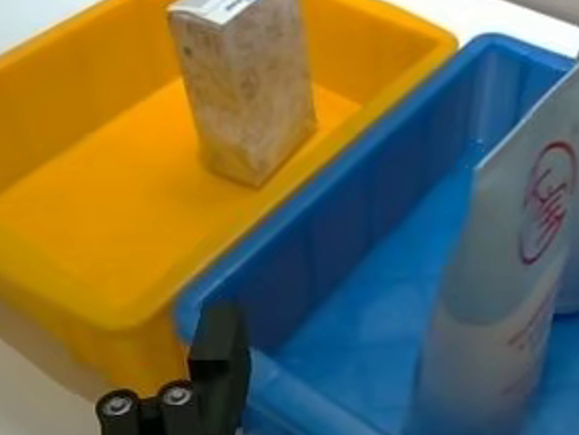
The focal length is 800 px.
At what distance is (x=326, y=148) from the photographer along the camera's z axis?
351mm

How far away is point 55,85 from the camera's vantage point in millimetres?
430

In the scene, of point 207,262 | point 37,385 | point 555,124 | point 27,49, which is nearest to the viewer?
point 555,124

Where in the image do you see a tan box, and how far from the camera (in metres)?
[245, 71], 0.382 metres

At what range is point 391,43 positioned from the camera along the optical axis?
428 mm

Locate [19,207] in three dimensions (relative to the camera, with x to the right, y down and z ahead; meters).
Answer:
(-0.138, -0.005, 0.429)

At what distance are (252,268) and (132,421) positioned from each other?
0.517ft

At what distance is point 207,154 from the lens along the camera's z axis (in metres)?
0.429

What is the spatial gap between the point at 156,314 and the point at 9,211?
6.67 inches

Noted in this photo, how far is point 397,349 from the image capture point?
35.8cm

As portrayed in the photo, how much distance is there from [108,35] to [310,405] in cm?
26.1

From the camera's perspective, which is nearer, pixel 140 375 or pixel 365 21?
pixel 140 375

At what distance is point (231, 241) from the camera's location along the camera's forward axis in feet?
1.021

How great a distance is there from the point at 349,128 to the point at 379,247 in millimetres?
70

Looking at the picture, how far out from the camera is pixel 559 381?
0.342 metres

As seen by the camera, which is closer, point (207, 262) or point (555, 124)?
point (555, 124)

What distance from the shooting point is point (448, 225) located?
1.346ft

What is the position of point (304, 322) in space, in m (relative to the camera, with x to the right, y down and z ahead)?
(0.008, 0.048, 0.365)
